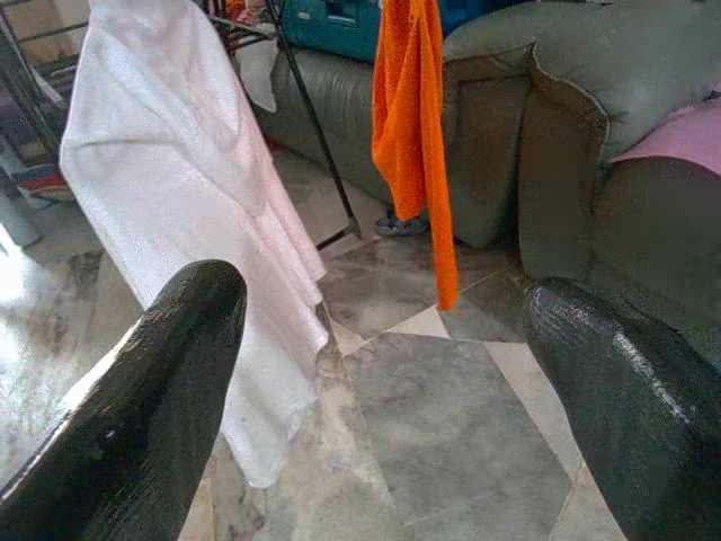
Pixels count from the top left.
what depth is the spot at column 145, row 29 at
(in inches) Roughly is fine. About 17 in
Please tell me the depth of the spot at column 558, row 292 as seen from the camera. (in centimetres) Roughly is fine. About 9 cm
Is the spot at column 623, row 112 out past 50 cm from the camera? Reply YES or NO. YES
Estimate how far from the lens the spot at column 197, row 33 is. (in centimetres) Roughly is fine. About 52 cm
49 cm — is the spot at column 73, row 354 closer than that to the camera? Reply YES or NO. NO
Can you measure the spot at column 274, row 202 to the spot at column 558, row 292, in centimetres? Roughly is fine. About 53 cm
